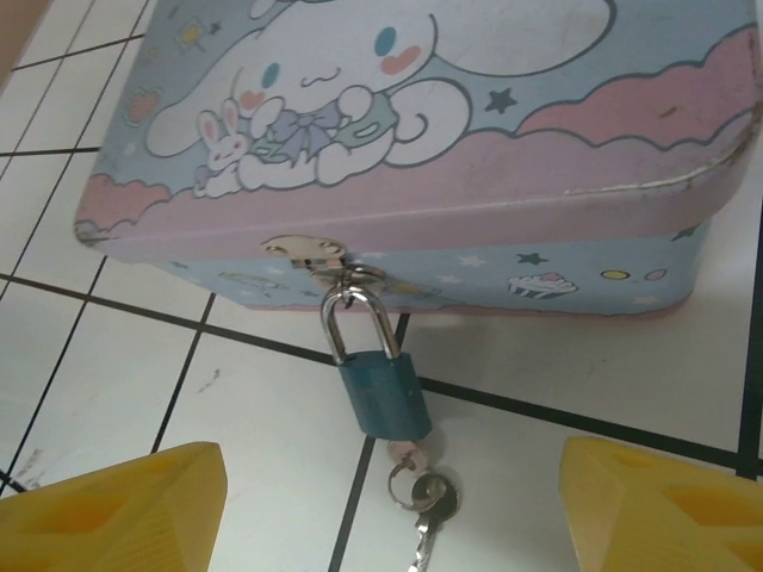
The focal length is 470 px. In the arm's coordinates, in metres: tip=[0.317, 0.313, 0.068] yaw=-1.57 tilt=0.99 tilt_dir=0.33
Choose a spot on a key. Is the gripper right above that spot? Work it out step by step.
Key: pixel (429, 493)
Going straight down, the gripper lands at: (477, 480)
Offset right in the picture ≈ -0.014 m
Offset up in the picture ≈ -0.003 m
Picture right, in the arm's axes = (cos(yaw), sin(yaw)) = (cos(-1.57), sin(-1.57)) = (0.001, -1.000)
Picture up, in the arm's axes = (-sin(yaw), cos(yaw)) = (1.000, 0.001)
Move = offset right * picture right + offset up * picture up = -0.014 * (0.001, -1.000) + (-0.003) * (1.000, 0.001) = (-0.003, 0.014) m
New position = tip + move = (0.317, 0.313) + (-0.003, 0.014) = (0.314, 0.327) m
Length of the move = sqrt((-0.003)^2 + 0.014^2) = 0.014 m
Lined up (within 0.02 m)? 0.014 < 0.02, so yes
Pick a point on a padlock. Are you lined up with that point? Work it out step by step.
Padlock: pixel (382, 391)
Going straight down, the gripper lands at: (477, 480)
Offset right in the picture ≈ -0.017 m
Offset up in the picture ≈ 0.023 m
Picture right, in the arm's axes = (cos(yaw), sin(yaw)) = (cos(-1.57), sin(-1.57)) = (0.001, -1.000)
Picture up, in the arm's axes = (-sin(yaw), cos(yaw)) = (1.000, 0.001)
Move = offset right * picture right + offset up * picture up = -0.017 * (0.001, -1.000) + 0.023 * (1.000, 0.001) = (0.023, 0.017) m
New position = tip + move = (0.317, 0.313) + (0.023, 0.017) = (0.340, 0.330) m
Length of the move = sqrt(0.023^2 + 0.017^2) = 0.029 m
Lined up (within 0.02 m)? 0.029 >= 0.02, so no
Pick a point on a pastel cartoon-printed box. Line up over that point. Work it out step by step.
Pastel cartoon-printed box: pixel (501, 156)
Going straight down, the gripper lands at: (477, 480)
Offset right in the picture ≈ 0.034 m
Offset up in the picture ≈ 0.048 m
Picture right, in the arm's axes = (cos(yaw), sin(yaw)) = (cos(-1.57), sin(-1.57)) = (0.001, -1.000)
Picture up, in the arm's axes = (-sin(yaw), cos(yaw)) = (1.000, 0.001)
Move = offset right * picture right + offset up * picture up = 0.034 * (0.001, -1.000) + 0.048 * (1.000, 0.001) = (0.048, -0.034) m
New position = tip + move = (0.317, 0.313) + (0.048, -0.034) = (0.365, 0.279) m
Length of the move = sqrt(0.048^2 + (-0.034)^2) = 0.059 m
Lined up before the move (within 0.02 m)? 0.059 >= 0.02, so no
